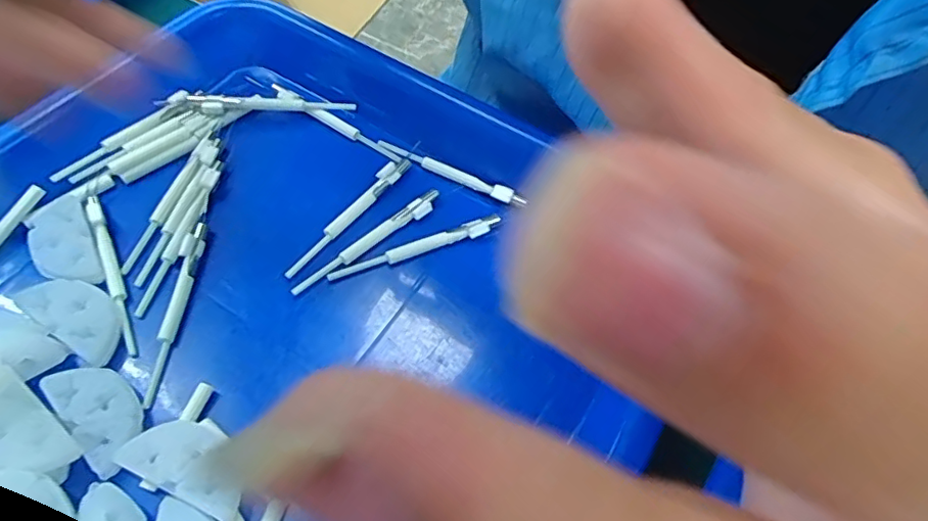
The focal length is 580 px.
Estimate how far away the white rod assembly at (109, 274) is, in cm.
20.8
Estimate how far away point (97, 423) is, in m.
0.177
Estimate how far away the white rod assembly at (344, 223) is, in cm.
22.7
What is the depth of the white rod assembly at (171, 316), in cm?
20.2
